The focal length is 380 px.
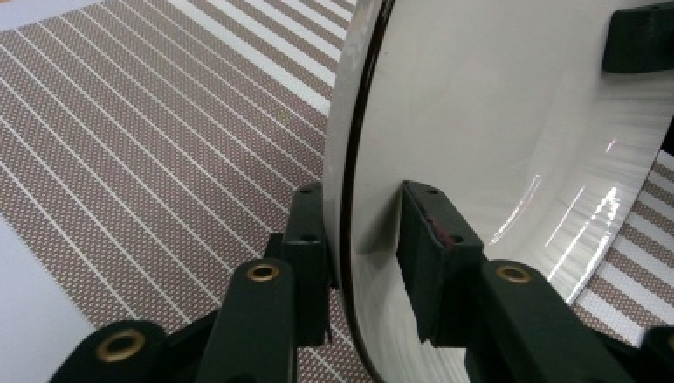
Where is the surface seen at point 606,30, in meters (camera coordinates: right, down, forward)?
(0.104, -0.062, 0.148)

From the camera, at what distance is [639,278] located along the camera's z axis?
192mm

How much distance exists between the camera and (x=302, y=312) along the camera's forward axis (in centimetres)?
7.8

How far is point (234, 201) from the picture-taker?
18.0cm

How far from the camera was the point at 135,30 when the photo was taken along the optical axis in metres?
0.239

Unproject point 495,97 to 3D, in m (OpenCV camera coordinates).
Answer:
(0.052, -0.031, 0.126)

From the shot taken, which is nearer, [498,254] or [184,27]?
[498,254]

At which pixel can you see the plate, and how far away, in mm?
(502,118), 136 mm

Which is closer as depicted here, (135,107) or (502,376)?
(502,376)

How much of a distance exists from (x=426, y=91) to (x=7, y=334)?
0.167 m

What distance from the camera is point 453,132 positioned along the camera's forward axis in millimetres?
119

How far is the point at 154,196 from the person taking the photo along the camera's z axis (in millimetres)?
175

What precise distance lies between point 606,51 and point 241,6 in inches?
8.92

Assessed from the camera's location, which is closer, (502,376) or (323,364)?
(502,376)

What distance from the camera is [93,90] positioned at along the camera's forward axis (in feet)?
0.673

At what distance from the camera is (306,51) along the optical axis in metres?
0.255

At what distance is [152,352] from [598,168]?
202mm

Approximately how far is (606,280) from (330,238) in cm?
17.6
